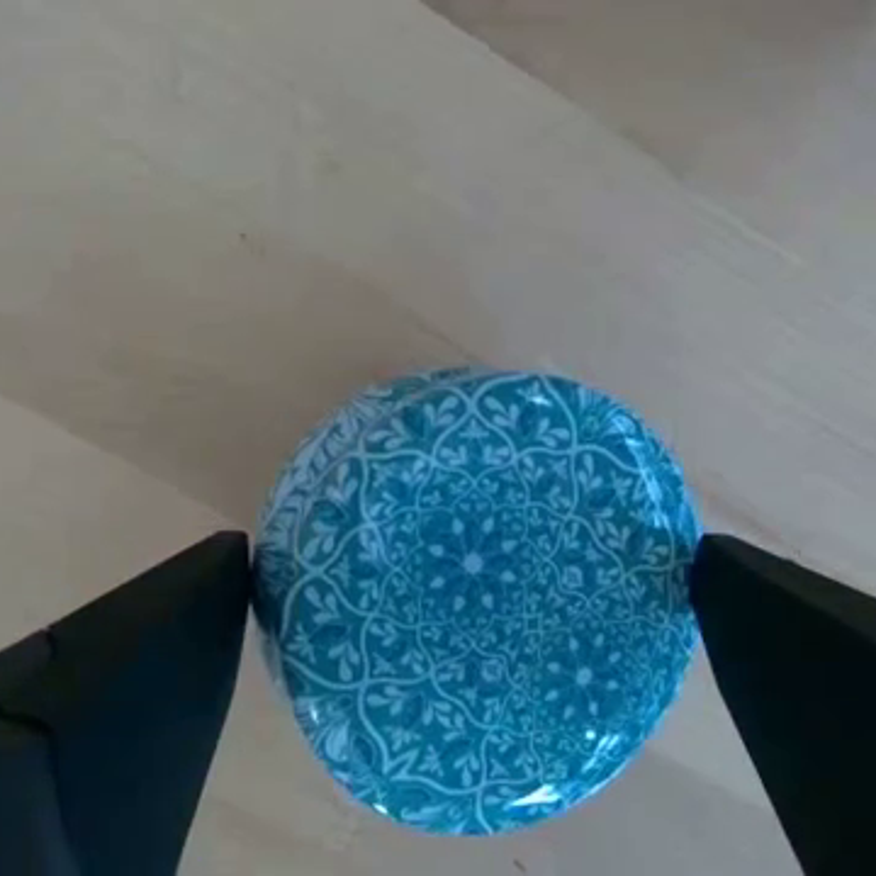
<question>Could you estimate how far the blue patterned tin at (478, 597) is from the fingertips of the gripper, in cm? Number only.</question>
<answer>1.3</answer>
